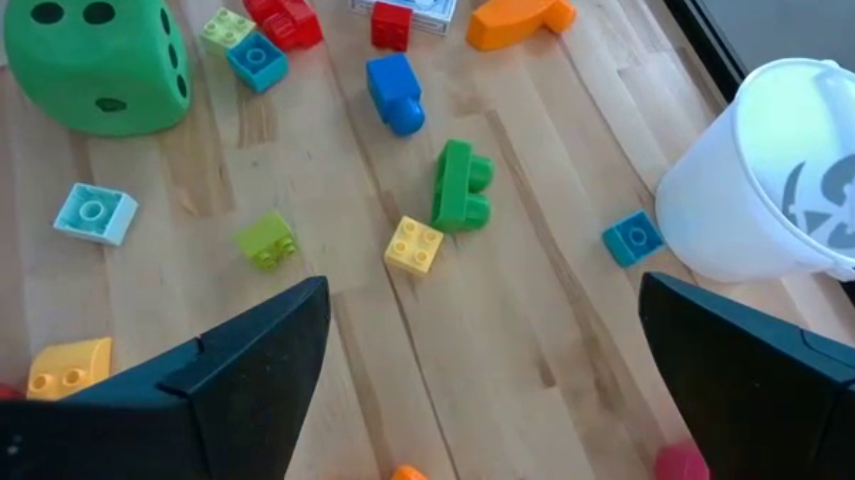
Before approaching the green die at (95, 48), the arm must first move 227 millimeters left and 56 millimeters up.
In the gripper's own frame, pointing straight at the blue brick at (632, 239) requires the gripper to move down.
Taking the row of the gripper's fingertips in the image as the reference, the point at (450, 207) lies above it.
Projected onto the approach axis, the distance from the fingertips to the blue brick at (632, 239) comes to 230 millimeters.
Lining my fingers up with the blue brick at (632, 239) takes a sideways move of 124 millimeters right.
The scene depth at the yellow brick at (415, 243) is 324 millimeters.
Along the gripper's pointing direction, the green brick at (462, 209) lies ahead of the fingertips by 213 millimeters.
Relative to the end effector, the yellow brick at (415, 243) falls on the left.
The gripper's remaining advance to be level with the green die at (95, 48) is 199 millimeters.
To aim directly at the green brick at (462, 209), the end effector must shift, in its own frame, down.
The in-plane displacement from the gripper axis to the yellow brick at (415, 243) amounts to 38 millimeters left and 72 millimeters down.
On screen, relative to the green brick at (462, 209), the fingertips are lower.
